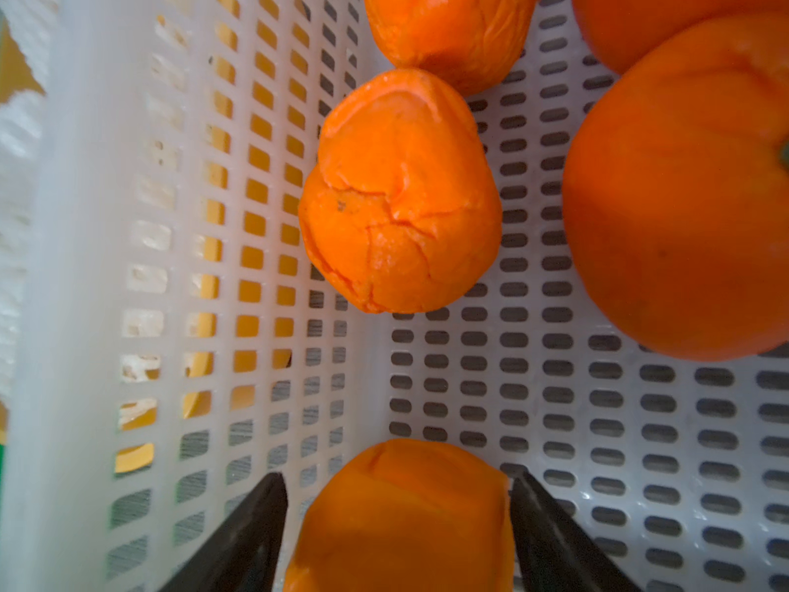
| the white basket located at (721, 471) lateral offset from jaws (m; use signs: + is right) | +0.11 |
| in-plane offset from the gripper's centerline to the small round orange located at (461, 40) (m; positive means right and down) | [+0.02, -0.11] |
